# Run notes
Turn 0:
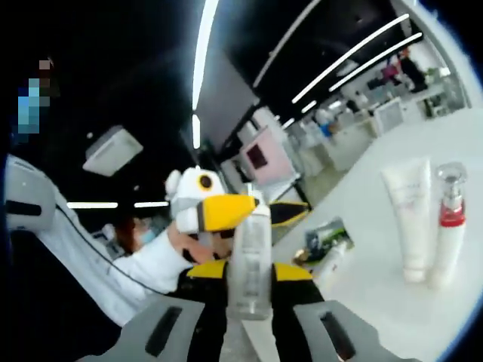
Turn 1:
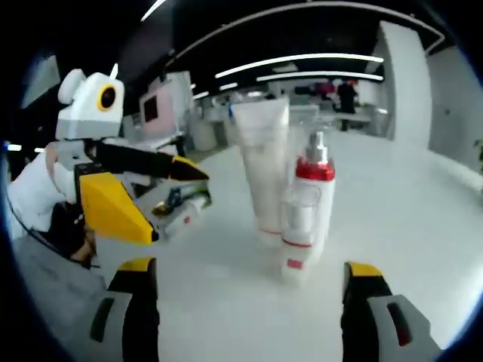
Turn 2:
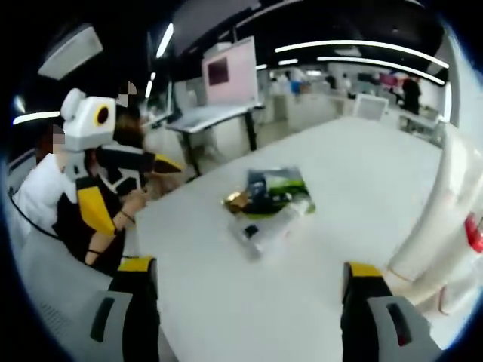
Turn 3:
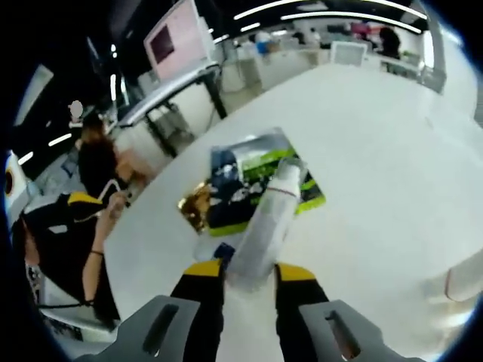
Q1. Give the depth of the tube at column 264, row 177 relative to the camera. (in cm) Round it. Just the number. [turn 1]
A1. 17

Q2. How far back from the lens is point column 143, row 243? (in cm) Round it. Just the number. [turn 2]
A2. 24

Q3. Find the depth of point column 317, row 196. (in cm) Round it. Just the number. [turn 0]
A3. 235

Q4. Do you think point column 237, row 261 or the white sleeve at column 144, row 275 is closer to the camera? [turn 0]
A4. point column 237, row 261

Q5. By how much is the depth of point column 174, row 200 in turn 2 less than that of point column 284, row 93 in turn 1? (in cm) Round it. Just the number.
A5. 326

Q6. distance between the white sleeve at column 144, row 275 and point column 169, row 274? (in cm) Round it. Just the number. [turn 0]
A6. 6

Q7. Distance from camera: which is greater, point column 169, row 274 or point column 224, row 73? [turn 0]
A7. point column 224, row 73

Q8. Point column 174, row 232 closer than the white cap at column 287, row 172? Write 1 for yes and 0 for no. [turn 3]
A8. 0

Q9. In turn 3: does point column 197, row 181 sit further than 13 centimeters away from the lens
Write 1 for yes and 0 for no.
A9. 1

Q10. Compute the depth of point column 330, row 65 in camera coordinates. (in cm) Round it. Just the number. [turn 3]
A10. 56

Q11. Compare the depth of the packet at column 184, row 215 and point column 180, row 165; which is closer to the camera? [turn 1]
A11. point column 180, row 165

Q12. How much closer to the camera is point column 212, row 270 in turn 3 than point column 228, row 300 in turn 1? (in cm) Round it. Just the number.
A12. 7

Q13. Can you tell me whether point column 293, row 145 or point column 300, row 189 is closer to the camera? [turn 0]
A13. point column 300, row 189

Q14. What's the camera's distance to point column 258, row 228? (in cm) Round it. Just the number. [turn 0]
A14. 12

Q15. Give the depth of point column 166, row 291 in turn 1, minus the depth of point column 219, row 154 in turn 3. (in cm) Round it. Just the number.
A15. -8

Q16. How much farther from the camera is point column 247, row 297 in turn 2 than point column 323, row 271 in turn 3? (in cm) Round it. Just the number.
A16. 5

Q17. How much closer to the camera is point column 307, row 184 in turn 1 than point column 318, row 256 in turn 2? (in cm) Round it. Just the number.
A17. 5

